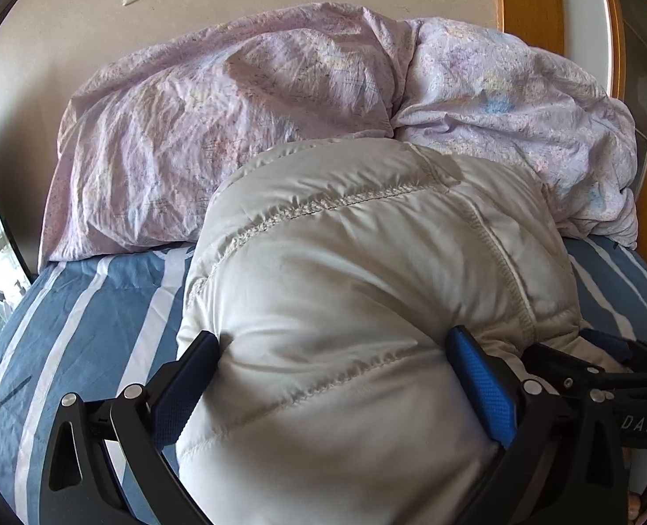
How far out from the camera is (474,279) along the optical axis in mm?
113

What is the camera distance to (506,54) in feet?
0.664

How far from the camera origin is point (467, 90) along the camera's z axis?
24.3 centimetres

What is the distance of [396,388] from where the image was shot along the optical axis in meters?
0.089

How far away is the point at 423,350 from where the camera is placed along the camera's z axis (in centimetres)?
9.9

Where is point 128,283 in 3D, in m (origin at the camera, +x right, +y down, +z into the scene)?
(-0.229, 0.026, 0.259)

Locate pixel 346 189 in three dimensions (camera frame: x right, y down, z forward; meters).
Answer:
(0.011, -0.036, 0.131)

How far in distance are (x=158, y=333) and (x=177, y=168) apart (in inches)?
6.55

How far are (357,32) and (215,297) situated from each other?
1.107 ft

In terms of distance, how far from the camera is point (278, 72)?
0.246 meters

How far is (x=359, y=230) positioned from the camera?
119mm

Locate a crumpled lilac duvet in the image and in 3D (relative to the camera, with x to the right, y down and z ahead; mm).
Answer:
(245, 114), at (-78, -144, 232)

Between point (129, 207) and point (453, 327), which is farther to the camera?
point (129, 207)

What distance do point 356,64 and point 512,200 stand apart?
222 mm

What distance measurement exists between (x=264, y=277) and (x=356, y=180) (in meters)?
0.066

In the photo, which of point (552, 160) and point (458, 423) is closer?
point (458, 423)

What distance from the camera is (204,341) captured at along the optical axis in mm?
101

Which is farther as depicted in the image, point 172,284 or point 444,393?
point 172,284

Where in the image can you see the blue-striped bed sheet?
(91, 312)
